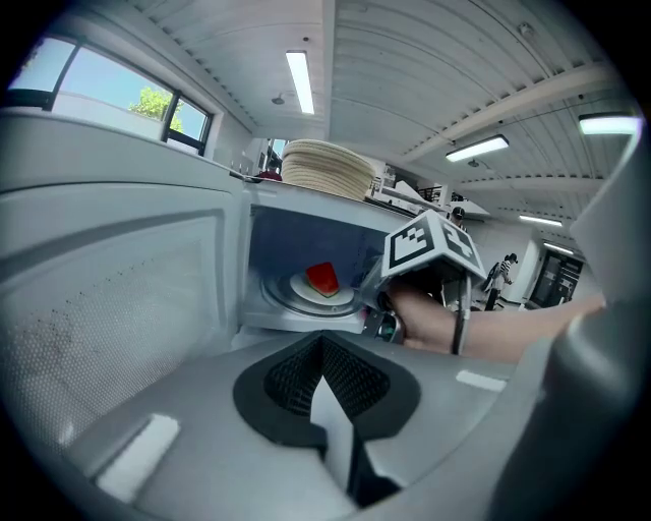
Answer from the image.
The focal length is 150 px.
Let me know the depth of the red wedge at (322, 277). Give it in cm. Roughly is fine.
35 cm
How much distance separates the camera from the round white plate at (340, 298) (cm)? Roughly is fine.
34 cm
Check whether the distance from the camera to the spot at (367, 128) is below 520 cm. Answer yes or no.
yes
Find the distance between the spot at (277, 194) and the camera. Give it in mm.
187 mm
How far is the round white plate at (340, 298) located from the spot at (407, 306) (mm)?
207 mm
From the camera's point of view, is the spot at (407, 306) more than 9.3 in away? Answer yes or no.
no
